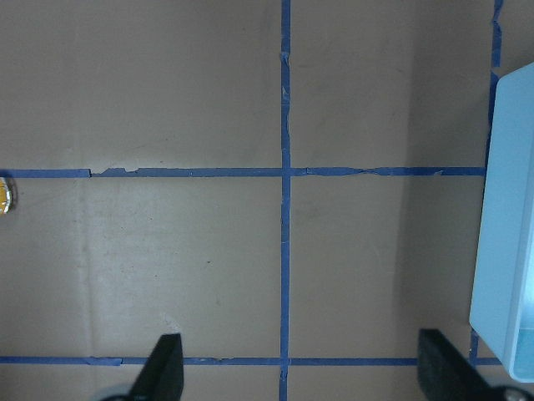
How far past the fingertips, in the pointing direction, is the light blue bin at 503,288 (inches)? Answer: 9.2 in
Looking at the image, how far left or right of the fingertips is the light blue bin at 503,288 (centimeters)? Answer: Right by 23.0 cm
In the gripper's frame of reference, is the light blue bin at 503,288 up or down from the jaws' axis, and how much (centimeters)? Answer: Down by 5.9 cm
